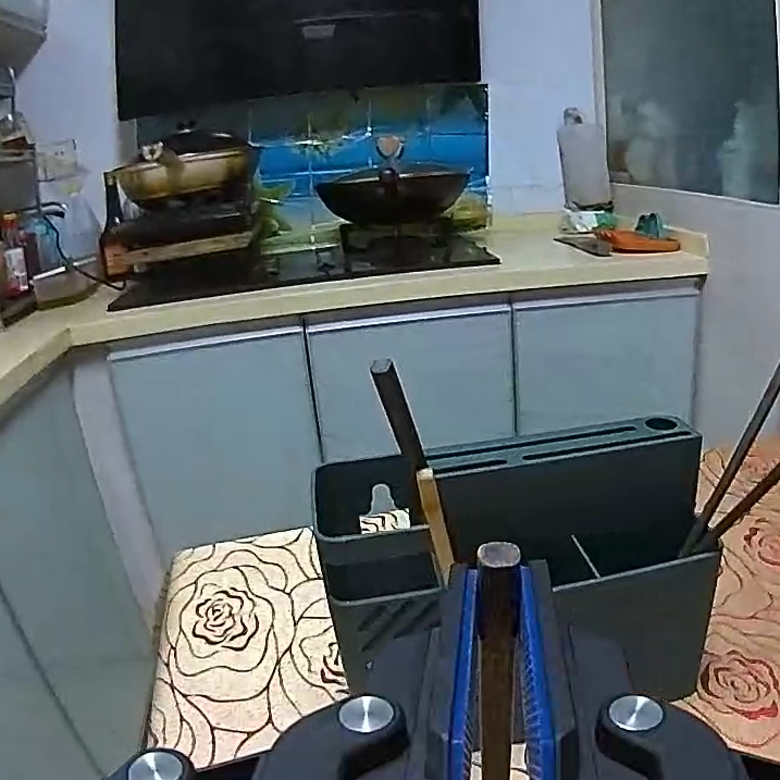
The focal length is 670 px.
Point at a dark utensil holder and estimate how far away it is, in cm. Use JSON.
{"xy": [601, 503], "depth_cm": 35.9}
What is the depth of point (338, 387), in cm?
115.2
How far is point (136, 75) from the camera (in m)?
1.21
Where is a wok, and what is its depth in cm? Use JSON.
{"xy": [420, 193], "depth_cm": 123.6}
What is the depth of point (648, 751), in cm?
7.1
